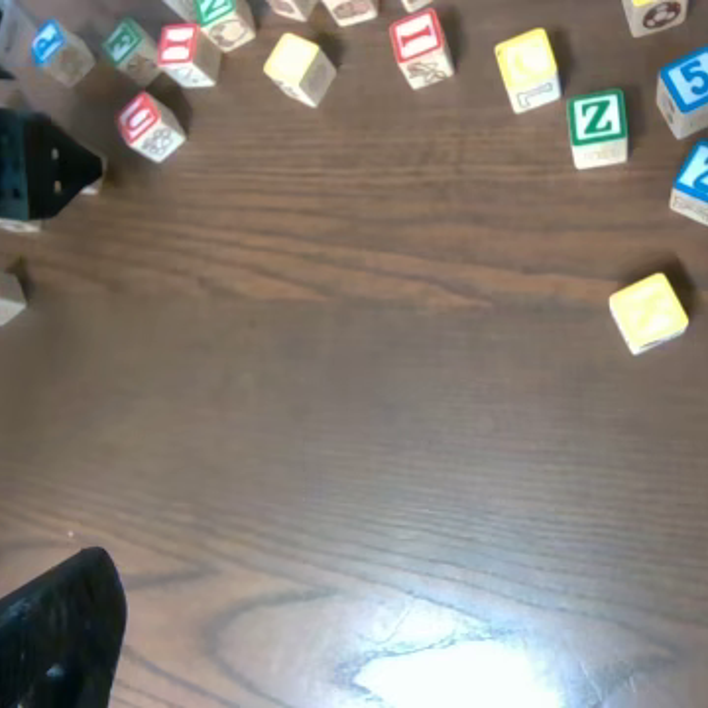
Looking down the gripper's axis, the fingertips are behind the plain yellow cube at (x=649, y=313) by 233 mm.
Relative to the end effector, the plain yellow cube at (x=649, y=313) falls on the right.
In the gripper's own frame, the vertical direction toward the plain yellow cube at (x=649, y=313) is down.
